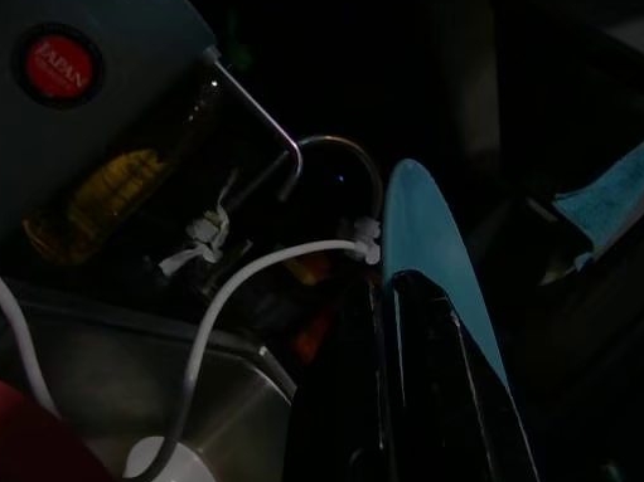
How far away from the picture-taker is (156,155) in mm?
454

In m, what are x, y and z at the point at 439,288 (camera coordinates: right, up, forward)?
(0.022, -0.009, 0.094)

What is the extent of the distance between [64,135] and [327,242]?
33.9 centimetres

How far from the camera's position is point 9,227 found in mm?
350

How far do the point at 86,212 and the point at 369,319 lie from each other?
43.8 cm

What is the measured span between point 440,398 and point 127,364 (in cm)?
55.8

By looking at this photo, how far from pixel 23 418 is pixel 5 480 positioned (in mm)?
28

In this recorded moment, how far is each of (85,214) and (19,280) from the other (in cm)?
7.5

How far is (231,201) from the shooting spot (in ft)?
1.962

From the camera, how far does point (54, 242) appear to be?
466mm

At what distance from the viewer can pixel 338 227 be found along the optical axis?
722 mm

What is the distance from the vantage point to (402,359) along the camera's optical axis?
0.084 metres

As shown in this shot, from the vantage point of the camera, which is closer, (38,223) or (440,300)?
(440,300)

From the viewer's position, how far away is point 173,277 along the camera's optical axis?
63.3 cm

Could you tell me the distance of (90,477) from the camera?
274 millimetres

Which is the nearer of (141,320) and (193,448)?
(141,320)

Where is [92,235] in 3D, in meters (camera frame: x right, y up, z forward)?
(-0.211, 0.005, 0.479)

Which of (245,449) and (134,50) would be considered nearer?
(134,50)

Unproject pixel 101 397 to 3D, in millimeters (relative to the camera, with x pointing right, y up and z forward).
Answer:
(-237, -168, 566)

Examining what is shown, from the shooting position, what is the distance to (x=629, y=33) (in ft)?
1.412

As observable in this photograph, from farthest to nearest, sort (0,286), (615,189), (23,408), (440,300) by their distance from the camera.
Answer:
(615,189)
(0,286)
(23,408)
(440,300)

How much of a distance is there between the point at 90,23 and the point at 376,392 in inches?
11.29

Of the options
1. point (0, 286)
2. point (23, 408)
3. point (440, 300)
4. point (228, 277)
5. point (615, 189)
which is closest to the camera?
point (440, 300)
